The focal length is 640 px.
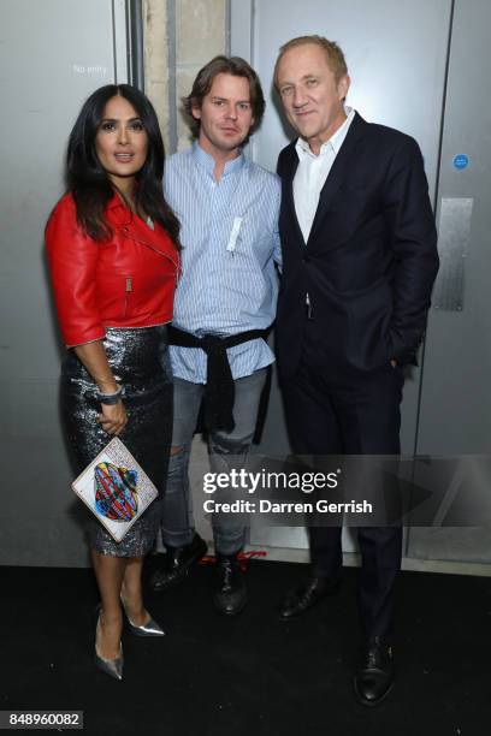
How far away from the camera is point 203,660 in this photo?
206 cm

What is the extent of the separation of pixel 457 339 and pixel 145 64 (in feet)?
4.95

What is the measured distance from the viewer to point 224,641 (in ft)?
7.06

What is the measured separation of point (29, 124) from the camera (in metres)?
2.19

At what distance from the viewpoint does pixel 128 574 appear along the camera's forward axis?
2.07m

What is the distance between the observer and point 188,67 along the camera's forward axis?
225 cm

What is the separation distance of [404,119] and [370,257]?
722mm

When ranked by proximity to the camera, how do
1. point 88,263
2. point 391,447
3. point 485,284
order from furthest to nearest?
point 485,284, point 391,447, point 88,263

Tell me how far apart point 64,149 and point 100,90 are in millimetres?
558

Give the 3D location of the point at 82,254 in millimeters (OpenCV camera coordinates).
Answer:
(-414, -289, 1624)

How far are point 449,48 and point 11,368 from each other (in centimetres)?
193

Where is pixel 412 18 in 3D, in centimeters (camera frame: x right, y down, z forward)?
(56, -118, 216)

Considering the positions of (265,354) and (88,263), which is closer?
(88,263)

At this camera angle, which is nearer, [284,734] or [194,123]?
[284,734]

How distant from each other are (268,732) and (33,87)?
2.15 meters

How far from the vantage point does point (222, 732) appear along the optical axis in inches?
70.6

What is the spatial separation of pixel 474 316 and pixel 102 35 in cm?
162

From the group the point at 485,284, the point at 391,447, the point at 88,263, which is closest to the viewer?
the point at 88,263

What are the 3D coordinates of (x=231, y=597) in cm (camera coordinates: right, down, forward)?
(-5, 83, 230)

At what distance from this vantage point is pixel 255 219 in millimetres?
2004

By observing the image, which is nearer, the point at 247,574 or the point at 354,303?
the point at 354,303

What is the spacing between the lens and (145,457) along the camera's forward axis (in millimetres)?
1916

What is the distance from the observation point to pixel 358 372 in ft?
6.19
